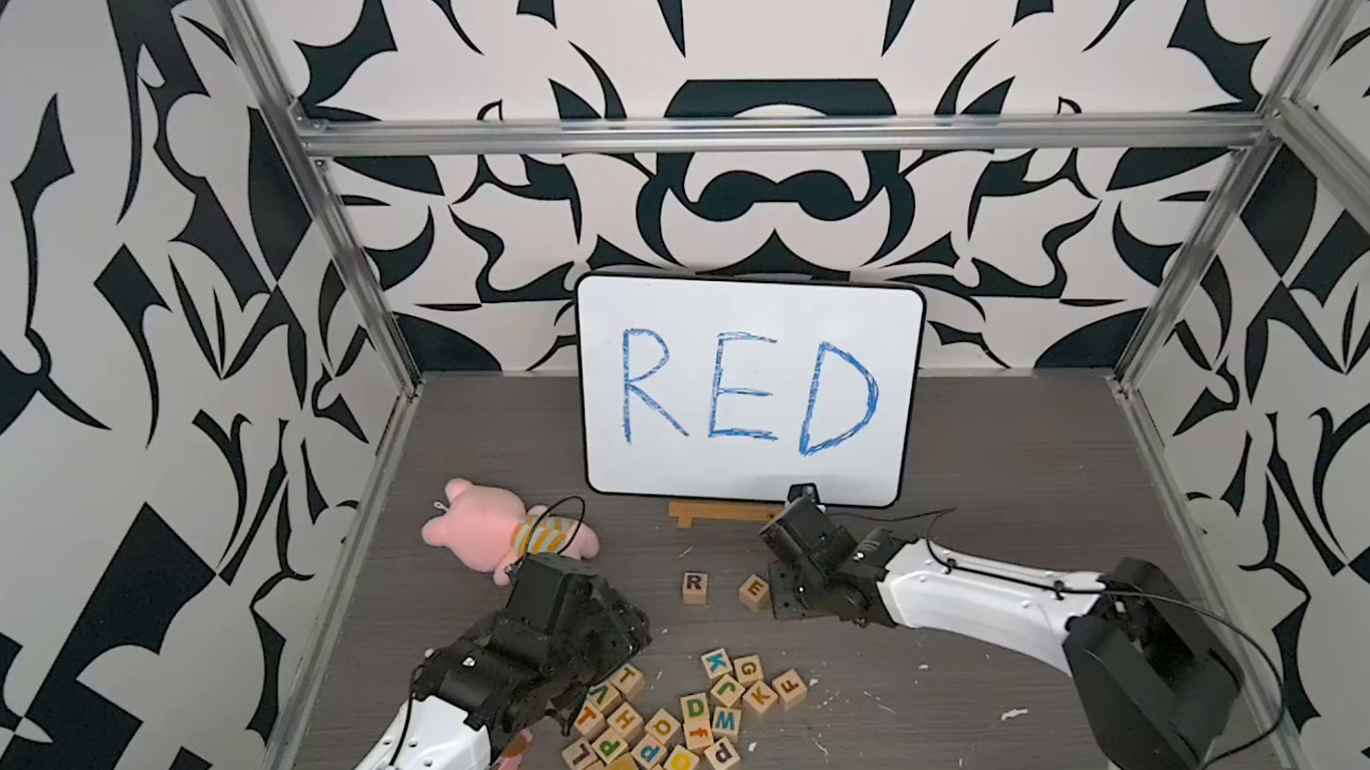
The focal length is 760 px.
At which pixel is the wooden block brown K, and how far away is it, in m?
(760, 696), 0.868 m
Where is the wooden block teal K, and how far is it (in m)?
(716, 662), 0.895 m
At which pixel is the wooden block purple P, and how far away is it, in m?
(721, 755), 0.830 m
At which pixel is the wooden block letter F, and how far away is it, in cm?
(789, 686), 87.8 cm
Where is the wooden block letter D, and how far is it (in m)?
(696, 709), 0.861 m
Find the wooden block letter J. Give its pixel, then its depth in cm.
(726, 691), 87.6 cm
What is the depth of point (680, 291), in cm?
90.2
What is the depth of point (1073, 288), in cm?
115.6
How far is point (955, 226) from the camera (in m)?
1.079
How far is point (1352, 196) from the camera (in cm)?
79.6
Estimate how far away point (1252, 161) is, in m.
0.960
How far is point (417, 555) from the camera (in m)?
0.967
